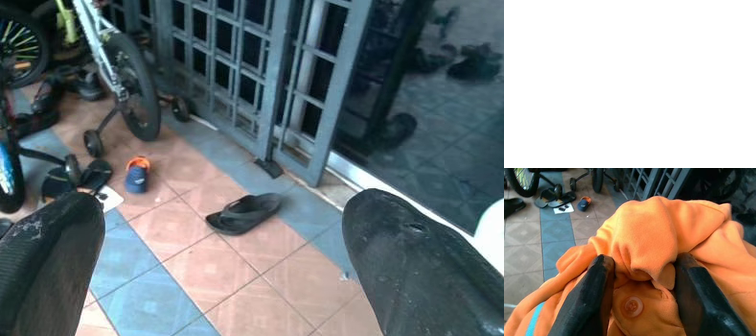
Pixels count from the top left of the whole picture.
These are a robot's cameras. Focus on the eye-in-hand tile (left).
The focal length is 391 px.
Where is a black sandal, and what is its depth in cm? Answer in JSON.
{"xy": [245, 214], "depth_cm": 118.4}
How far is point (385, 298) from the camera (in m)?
0.08
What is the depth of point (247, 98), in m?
1.44
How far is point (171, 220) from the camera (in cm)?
123.2
